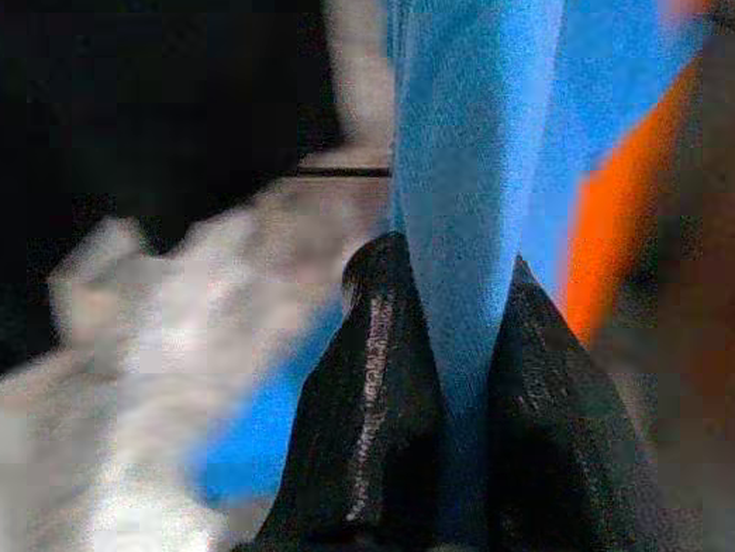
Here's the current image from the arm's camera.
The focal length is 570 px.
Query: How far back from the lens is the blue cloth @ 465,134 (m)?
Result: 0.064 m
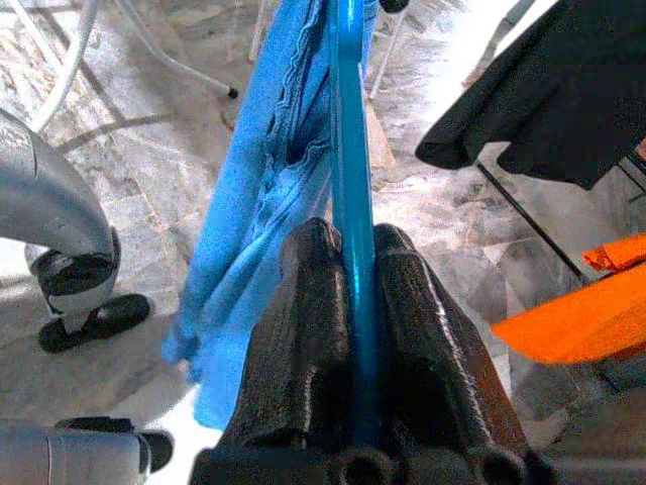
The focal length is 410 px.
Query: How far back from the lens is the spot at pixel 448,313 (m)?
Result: 0.066 m
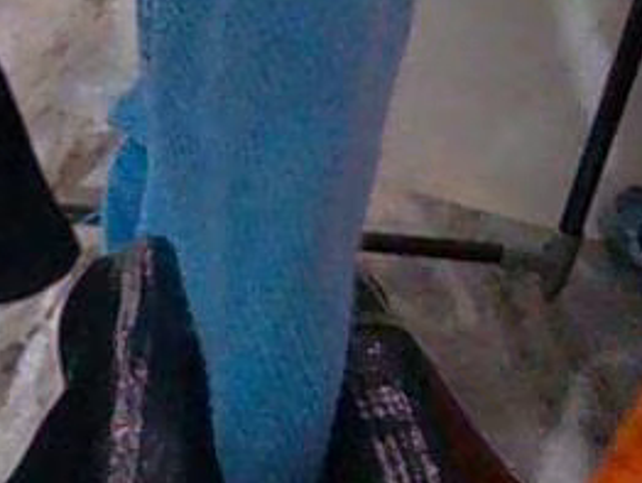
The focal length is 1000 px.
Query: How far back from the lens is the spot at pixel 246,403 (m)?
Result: 0.064 m
